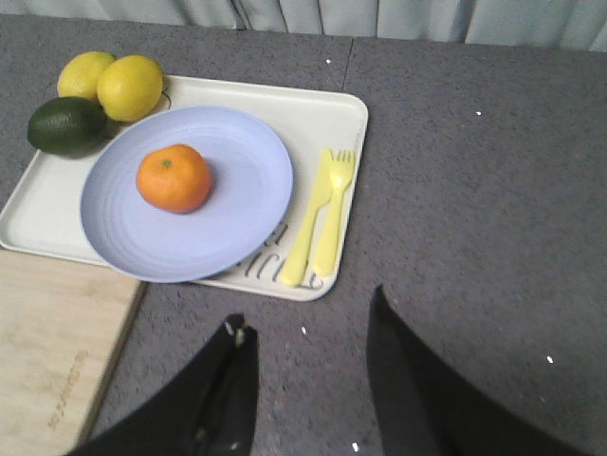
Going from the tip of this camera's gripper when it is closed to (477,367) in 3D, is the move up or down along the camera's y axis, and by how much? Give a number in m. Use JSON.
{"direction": "down", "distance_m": 0.101}

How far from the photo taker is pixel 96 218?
1.633 feet

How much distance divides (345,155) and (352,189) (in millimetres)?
47

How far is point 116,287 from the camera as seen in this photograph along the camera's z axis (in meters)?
0.467

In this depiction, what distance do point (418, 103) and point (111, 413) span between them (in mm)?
465

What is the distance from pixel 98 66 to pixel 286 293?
0.354 meters

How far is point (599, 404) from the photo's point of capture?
39.6 centimetres

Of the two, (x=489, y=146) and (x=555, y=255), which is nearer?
(x=555, y=255)

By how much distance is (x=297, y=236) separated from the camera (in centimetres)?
48.7

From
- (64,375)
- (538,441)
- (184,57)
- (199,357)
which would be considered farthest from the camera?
(184,57)

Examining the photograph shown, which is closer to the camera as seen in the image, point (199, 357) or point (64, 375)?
point (199, 357)

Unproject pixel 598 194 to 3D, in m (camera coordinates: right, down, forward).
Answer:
(0.309, -0.024, 0.489)

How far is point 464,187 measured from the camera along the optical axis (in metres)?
0.505

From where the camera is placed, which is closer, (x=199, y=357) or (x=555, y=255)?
(x=199, y=357)

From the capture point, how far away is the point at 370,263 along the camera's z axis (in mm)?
471

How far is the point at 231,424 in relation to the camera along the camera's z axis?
8.7 cm

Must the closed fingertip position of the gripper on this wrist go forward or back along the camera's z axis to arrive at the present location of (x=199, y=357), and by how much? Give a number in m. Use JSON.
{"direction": "back", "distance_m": 0.027}

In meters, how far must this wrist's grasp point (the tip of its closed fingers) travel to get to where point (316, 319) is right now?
0.338

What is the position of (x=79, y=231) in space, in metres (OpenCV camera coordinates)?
(-0.242, 0.016, 0.515)

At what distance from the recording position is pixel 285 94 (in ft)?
1.899

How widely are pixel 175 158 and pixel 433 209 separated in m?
0.272

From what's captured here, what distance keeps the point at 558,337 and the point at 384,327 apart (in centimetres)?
39.7

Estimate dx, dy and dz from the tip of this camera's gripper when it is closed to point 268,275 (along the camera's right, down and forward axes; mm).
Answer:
(-35, 27, 354)

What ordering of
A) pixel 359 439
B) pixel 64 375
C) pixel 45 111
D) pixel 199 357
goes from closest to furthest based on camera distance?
1. pixel 199 357
2. pixel 359 439
3. pixel 64 375
4. pixel 45 111

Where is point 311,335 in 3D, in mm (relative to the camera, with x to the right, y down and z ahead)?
(10, 112, 440)

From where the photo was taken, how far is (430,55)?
1.968 ft

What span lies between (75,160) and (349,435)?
0.431 meters
